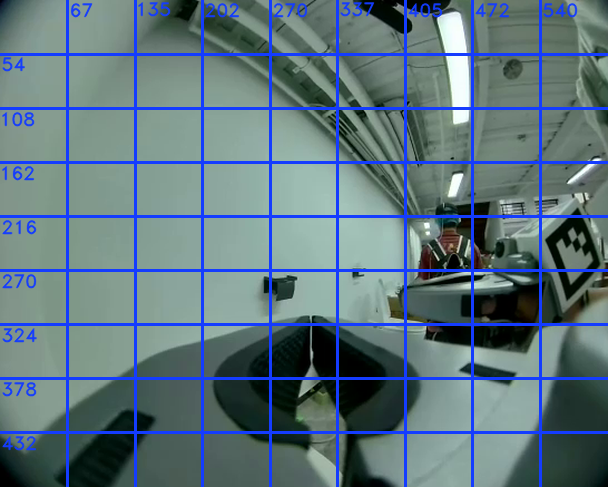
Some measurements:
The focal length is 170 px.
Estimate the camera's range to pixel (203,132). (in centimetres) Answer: 66.4
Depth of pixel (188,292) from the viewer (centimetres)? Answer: 63.5
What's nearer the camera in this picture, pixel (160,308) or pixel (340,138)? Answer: pixel (160,308)
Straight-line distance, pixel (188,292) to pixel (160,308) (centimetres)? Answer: 13.4
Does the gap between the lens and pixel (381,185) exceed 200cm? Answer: yes
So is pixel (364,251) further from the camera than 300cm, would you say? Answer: no
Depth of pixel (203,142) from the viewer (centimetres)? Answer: 67.0
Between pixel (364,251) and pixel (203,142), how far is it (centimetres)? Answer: 192.8
